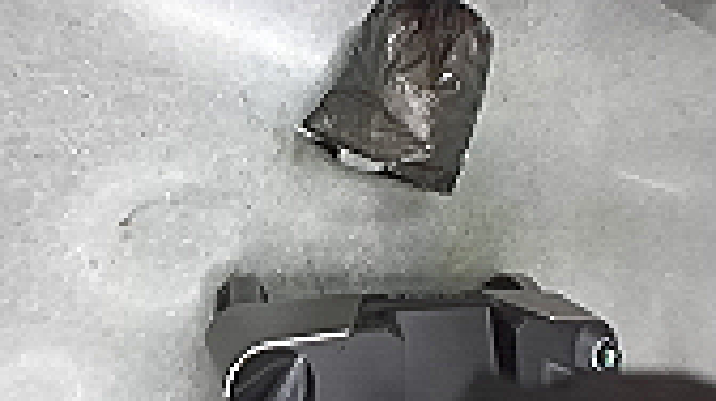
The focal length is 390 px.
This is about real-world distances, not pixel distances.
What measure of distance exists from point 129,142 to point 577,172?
103.5cm

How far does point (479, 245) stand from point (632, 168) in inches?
22.93

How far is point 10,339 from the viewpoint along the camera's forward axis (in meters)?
0.584

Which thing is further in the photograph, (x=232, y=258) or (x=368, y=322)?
(x=232, y=258)

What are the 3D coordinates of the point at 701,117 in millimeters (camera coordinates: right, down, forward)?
(1095, -266, 1232)

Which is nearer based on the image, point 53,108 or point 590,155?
point 53,108

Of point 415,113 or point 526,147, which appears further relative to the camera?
point 526,147

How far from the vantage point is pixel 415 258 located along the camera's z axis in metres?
0.839

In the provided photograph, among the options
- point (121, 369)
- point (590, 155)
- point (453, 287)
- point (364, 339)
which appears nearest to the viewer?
point (364, 339)

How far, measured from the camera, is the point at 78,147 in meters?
0.600

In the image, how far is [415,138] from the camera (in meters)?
0.571

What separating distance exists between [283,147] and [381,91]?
0.803ft

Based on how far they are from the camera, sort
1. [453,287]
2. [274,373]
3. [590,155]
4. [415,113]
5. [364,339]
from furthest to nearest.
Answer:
[590,155], [453,287], [415,113], [364,339], [274,373]

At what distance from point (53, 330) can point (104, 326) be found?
0.069 m

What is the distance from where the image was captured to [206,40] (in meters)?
0.667

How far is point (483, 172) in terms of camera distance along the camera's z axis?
2.969 feet

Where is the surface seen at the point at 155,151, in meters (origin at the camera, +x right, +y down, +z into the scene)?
(-0.336, -0.082, 0.642)

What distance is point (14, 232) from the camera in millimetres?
577

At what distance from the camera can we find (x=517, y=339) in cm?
59.9

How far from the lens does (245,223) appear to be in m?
0.700

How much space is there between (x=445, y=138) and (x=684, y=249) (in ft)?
3.650

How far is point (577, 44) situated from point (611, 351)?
771mm

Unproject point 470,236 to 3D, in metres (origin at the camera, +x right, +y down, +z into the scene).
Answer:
(0.262, 0.084, 0.896)
